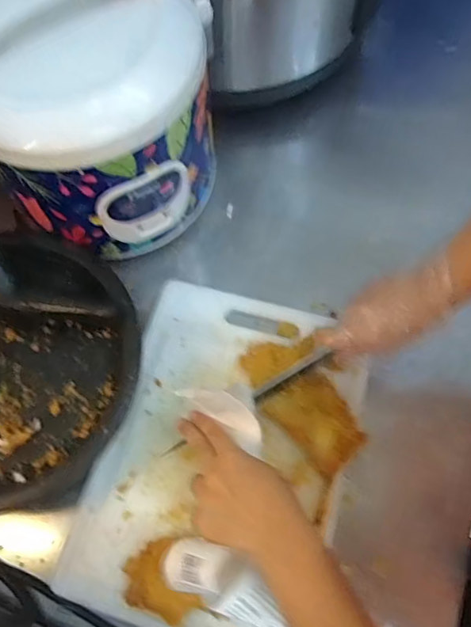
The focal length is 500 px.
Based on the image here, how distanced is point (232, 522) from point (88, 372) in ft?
0.732

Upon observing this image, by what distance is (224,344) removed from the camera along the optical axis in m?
0.551

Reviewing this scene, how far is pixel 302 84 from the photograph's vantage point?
2.171 ft

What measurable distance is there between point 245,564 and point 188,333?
257mm

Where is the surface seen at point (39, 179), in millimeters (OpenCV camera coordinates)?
(-180, -121, 457)

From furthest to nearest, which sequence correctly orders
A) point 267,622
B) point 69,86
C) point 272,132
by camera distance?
point 272,132 > point 69,86 > point 267,622

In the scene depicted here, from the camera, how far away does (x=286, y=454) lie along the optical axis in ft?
1.627

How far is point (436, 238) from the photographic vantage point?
61.9 centimetres

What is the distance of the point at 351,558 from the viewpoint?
469 mm

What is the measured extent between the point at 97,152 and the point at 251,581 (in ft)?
1.233

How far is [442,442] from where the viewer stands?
51.2 centimetres

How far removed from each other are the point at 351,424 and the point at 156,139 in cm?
32.5

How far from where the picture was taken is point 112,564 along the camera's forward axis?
1.537 feet

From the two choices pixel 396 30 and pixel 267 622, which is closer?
pixel 267 622

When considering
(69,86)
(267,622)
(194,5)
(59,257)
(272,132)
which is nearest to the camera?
(267,622)

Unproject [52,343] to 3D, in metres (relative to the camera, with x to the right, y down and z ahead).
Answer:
(-0.196, 0.033, 0.526)

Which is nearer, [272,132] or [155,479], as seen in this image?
[155,479]

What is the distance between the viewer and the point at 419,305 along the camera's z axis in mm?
449

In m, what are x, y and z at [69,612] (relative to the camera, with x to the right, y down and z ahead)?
(-0.157, 0.283, 0.455)

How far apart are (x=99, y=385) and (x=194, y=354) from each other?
10.8 centimetres

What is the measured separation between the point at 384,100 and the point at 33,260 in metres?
0.497

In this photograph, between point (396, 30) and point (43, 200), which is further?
point (396, 30)

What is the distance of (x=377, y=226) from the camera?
2.070ft
